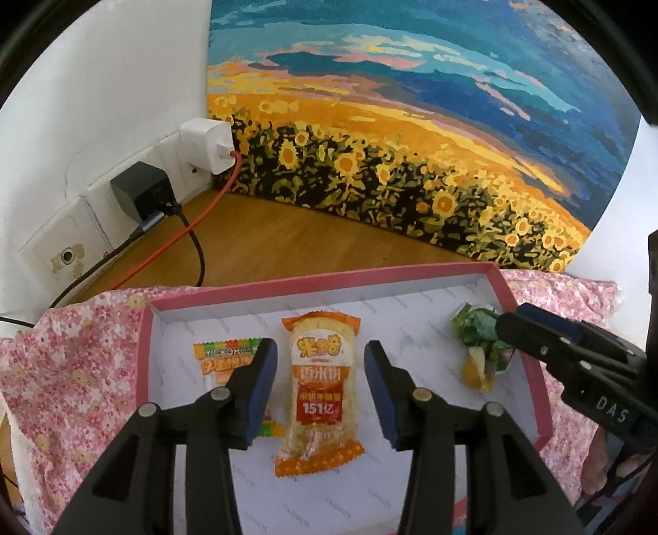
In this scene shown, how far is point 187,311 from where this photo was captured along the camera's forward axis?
0.154 meters

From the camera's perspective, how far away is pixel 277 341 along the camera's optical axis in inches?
6.49

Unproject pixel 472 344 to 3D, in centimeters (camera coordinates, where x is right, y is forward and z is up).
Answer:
(11.5, 16.0, -4.7)

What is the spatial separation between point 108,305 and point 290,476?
0.169m

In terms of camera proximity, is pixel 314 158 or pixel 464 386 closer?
pixel 464 386

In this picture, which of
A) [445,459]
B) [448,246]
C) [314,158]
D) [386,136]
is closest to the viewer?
[445,459]

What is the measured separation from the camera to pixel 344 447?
125 mm

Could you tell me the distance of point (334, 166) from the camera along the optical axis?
0.793ft

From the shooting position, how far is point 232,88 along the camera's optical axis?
7.72 inches

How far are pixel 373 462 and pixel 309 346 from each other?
0.291ft

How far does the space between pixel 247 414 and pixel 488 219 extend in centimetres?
28.5

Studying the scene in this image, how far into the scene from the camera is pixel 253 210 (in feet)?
0.924

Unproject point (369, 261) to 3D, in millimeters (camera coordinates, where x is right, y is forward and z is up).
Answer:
(51, 252, 20)

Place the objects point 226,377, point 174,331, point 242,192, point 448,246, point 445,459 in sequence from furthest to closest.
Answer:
point 242,192, point 448,246, point 174,331, point 226,377, point 445,459

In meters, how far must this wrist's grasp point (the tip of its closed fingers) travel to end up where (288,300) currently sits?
0.049

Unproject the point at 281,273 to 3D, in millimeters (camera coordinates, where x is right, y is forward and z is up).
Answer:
(-35, 232, 7)

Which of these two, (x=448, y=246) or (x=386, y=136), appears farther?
(x=448, y=246)

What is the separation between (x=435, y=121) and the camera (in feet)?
0.582

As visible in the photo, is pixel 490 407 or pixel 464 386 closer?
pixel 490 407

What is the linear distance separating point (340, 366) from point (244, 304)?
2.91 inches

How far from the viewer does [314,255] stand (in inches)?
9.82

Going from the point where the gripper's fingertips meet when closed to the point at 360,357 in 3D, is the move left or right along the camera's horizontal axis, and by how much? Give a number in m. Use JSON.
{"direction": "right", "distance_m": 0.029}

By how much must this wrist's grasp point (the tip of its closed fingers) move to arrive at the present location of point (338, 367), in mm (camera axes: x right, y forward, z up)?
(12, 8, -15)

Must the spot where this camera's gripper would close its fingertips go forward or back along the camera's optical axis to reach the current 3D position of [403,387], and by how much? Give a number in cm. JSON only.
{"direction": "back", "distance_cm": 4.9}

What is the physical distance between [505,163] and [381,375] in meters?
0.237

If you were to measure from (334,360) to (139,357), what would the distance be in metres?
0.120

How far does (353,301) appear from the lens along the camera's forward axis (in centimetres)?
18.7
